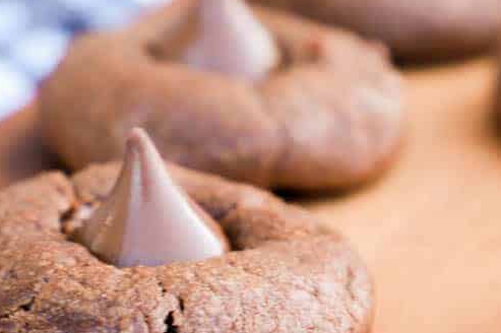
**What's the distance from my viewpoint to the pointed chocolate tip seen at column 149, row 216?**
~0.297 m

**In terms of distance from the camera, does the spot at pixel column 354, row 96 exceed the chocolate cookie seen at column 139, row 313? Reply YES or NO.**
YES

**So how far away from us is the spot at pixel column 444, row 195 in this picture?**
~0.365 m

**Is the camera more than 0.15 m away from the spot at pixel column 170, row 113? Reply YES or NO.**
YES

